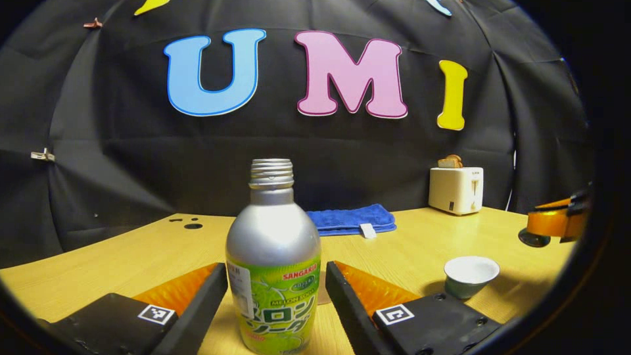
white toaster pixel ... (455, 189)
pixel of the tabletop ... (119, 264)
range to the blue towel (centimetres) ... 53.8
